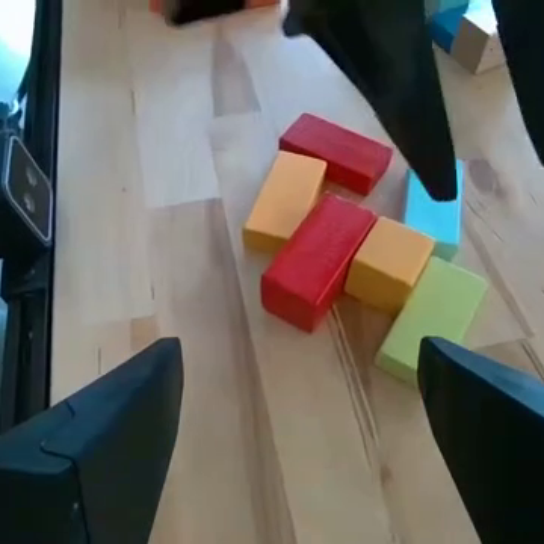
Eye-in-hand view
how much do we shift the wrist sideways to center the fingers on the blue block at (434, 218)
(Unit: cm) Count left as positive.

-7.8

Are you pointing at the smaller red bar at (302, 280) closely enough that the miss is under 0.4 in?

no

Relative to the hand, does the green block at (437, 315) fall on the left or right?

right

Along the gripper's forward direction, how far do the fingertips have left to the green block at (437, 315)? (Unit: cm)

10.8

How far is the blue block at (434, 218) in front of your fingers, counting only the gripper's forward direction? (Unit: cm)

15.1

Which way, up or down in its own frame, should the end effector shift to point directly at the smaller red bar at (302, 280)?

down

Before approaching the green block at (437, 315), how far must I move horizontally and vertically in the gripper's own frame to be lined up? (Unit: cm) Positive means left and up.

-6.9, -4.1

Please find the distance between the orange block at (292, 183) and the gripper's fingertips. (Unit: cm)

17.3

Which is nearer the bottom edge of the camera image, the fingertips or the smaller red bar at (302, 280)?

the fingertips

